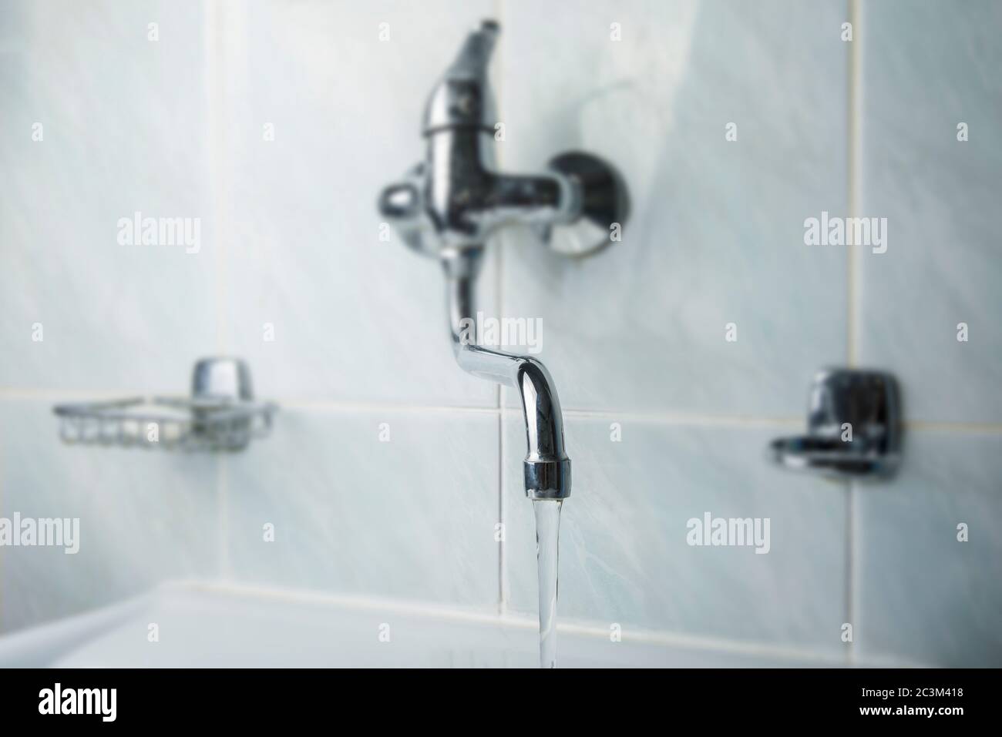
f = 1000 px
approx. length of the wire soap dish located at x=174, y=414: 5.4 inches
